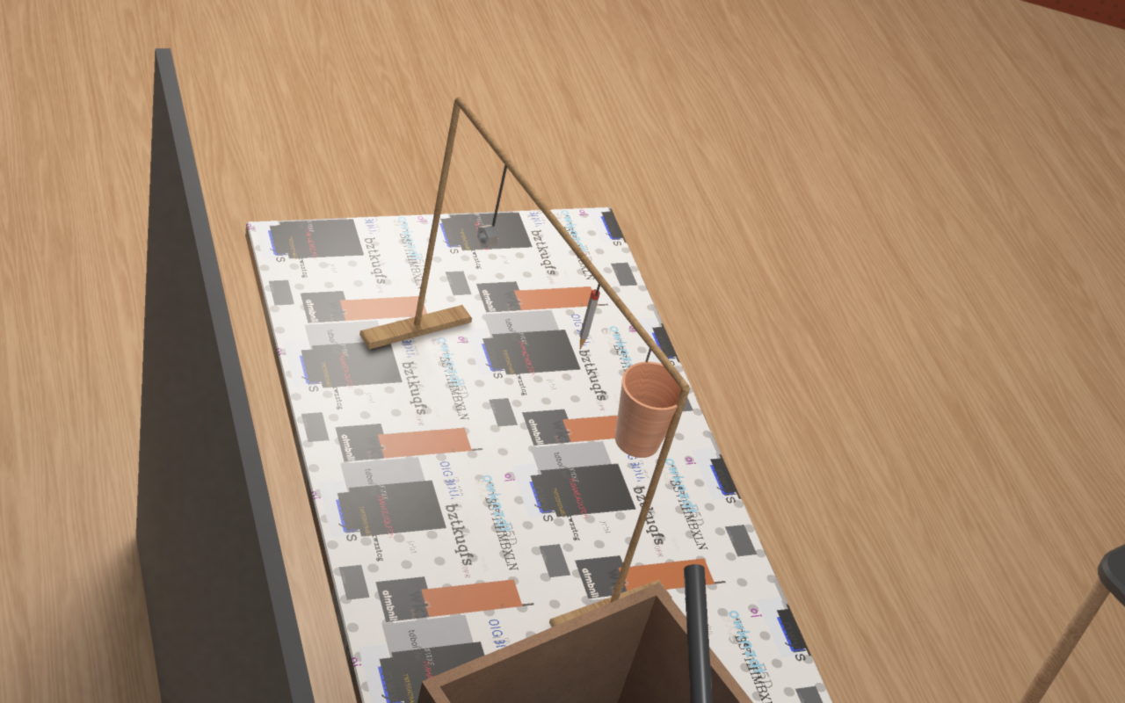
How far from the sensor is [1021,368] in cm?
376.5

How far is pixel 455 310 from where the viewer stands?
2.515m

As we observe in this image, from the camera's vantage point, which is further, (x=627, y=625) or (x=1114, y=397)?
(x=1114, y=397)

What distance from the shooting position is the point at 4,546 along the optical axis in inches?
116.35

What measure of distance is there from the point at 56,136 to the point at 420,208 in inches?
30.03

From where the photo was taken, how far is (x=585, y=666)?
1.968m

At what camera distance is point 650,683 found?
2.007 metres

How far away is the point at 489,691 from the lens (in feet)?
6.162

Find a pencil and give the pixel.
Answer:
(589, 316)

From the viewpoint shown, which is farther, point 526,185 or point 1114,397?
point 1114,397

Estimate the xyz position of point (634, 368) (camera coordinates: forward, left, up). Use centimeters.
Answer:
(197.7, -7.9, -1.9)

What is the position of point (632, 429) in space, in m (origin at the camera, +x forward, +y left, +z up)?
(1.970, -0.077, -0.085)

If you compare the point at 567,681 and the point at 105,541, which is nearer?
the point at 567,681

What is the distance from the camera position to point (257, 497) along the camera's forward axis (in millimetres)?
1838

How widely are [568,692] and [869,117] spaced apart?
2.624 m

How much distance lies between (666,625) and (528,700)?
0.559ft

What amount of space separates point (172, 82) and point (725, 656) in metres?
1.005

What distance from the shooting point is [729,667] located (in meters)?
2.173
